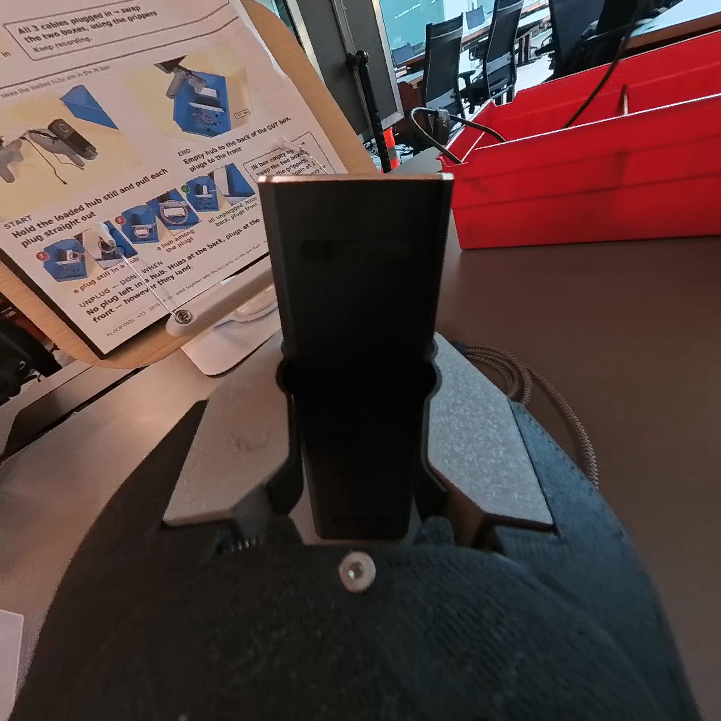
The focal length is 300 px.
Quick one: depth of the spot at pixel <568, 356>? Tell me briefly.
Estimated at 8.4 inches.
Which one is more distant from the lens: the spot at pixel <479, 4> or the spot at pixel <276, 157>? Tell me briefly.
Farther: the spot at pixel <479, 4>
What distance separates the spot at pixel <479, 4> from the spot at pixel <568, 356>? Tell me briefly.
Straight line: 290.8 inches.
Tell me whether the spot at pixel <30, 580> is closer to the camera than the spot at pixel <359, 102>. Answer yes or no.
Yes.
